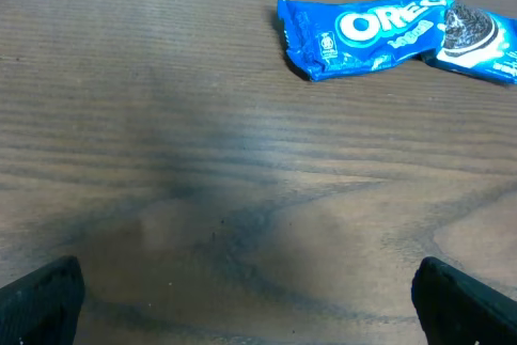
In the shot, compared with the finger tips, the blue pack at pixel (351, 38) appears higher.
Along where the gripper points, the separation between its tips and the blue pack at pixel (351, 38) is 15.5 cm.
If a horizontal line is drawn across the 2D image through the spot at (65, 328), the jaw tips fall above it.
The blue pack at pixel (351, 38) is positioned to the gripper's right.
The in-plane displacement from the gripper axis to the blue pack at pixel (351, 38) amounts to 6.7 cm to the right and 4.1 cm up.
